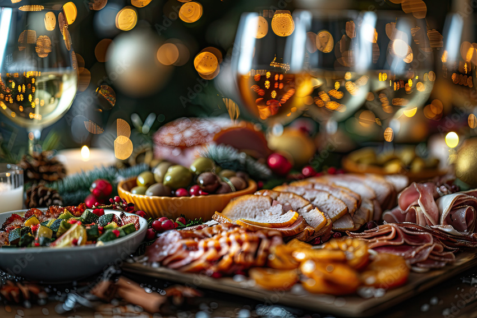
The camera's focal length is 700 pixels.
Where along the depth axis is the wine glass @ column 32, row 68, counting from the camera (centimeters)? 69.3 centimeters.
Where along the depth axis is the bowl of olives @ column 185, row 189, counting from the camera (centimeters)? 72.6 centimeters.
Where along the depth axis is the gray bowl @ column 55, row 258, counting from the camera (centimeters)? 56.2 centimeters.
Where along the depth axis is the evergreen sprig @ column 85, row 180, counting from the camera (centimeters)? 80.5 centimeters.
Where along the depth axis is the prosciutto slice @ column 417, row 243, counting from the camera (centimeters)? 61.0 centimeters.
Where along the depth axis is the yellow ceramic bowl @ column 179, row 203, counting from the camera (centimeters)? 69.7 centimeters.
